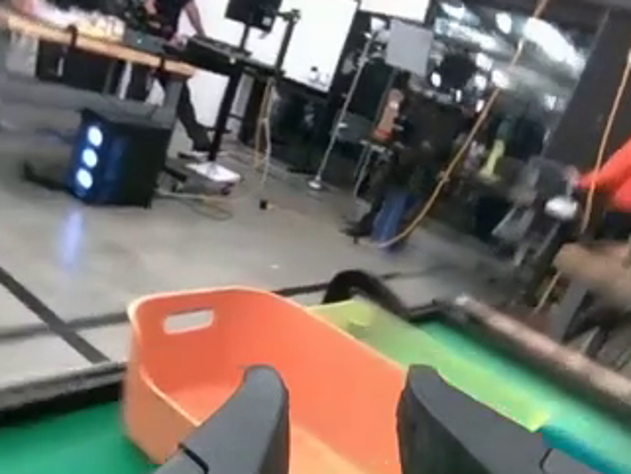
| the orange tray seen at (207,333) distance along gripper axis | 30.6 centimetres |
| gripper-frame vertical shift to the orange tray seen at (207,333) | Down: 12.2 centimetres |
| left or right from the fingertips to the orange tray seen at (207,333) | Left |
